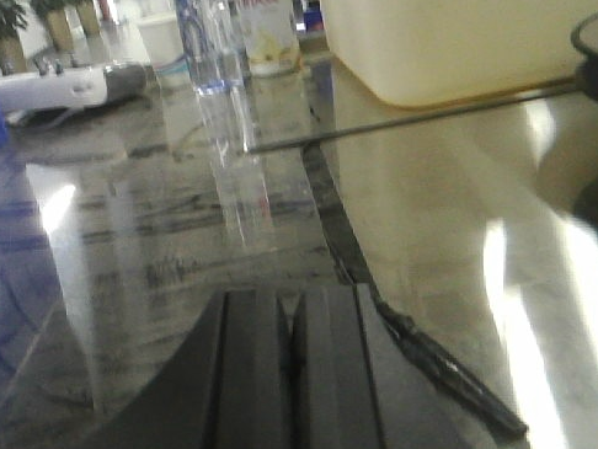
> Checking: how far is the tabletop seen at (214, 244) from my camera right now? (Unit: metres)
That's 0.350 metres.
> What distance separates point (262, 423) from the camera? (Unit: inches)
About 3.1 inches.
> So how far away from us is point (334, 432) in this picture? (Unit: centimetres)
The depth is 7.7 centimetres.
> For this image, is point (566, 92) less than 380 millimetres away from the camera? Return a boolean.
false
